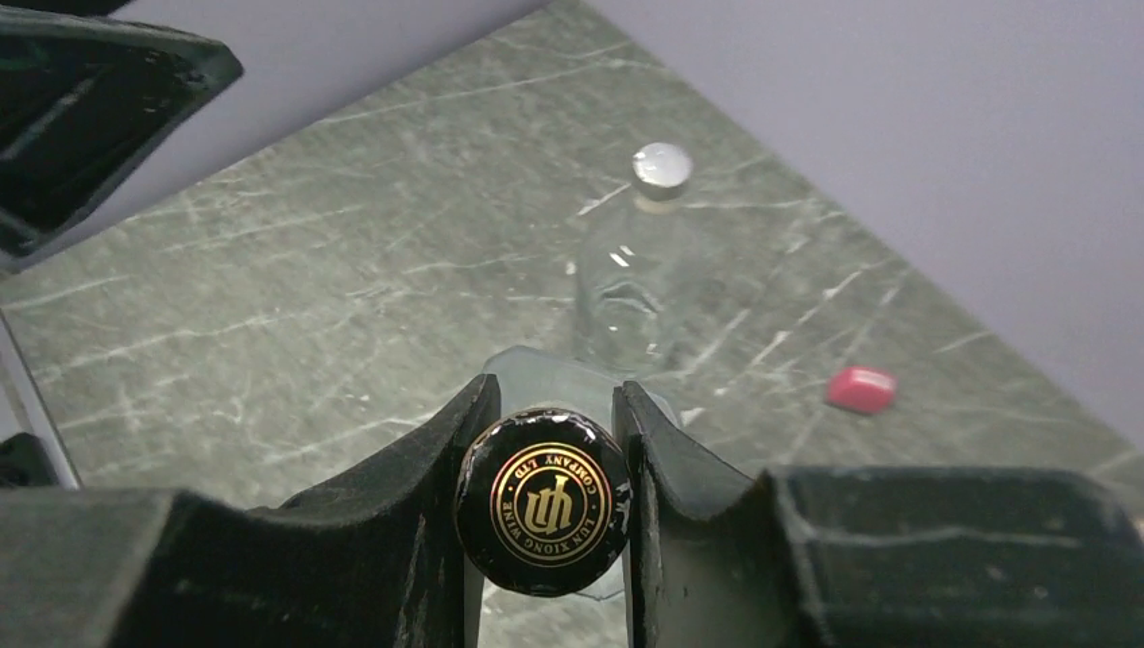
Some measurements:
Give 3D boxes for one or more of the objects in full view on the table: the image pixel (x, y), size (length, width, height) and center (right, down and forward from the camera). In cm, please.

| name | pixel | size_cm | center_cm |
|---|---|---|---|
| small red object | [857, 389] | [4.3, 2.4, 5.2] | [24.2, 5.9, 49.1] |

